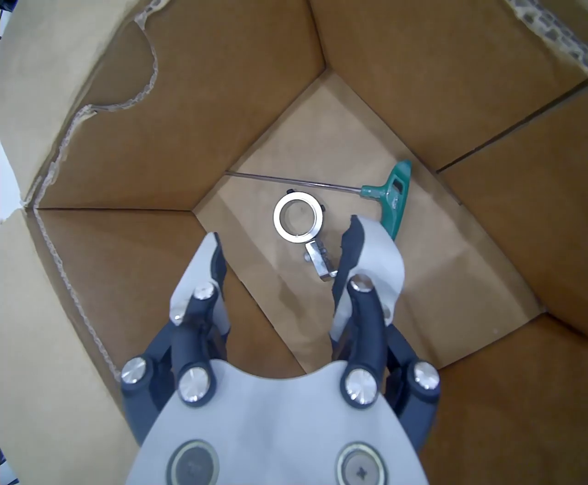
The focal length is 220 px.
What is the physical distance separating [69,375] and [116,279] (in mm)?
65

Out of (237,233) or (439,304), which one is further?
(237,233)

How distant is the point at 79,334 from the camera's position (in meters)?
0.122

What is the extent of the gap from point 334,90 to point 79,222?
0.244 m

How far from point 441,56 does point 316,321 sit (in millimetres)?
225

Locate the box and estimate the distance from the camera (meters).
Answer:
(138, 115), 0.136 meters

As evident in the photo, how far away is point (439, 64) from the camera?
0.094m

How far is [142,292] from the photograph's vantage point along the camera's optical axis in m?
0.165

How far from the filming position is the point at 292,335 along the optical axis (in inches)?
9.37

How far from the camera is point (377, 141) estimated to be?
19.5 cm

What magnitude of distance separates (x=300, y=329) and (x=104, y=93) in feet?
0.813

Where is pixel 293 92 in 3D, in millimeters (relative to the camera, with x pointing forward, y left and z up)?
(207, -7, 134)

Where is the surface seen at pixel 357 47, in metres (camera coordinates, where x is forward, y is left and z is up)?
(0.140, -0.048, 0.123)

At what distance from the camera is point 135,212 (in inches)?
8.01

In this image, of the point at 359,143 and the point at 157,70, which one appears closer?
the point at 157,70

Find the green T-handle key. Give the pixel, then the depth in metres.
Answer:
[394, 197], 0.183 metres

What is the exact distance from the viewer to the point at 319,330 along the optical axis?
228 mm

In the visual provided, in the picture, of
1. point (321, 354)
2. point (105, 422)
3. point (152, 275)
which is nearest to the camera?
point (105, 422)

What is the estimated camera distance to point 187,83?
5.59 inches

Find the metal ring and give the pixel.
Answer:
[299,216]
